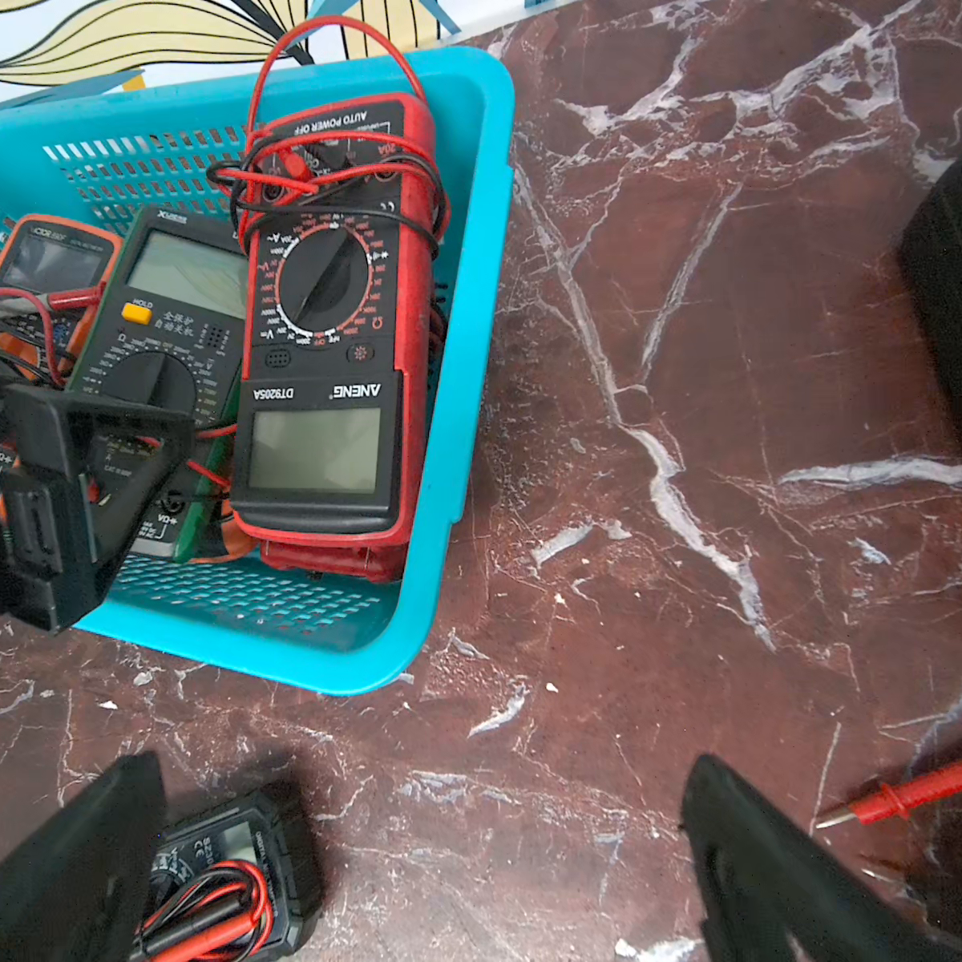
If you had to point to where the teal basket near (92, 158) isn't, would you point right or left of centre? Right.
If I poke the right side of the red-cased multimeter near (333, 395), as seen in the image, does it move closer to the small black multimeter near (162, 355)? Yes.
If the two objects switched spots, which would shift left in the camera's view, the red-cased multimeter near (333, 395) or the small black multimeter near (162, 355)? The red-cased multimeter.
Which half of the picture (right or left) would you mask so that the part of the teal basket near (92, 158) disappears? Left.
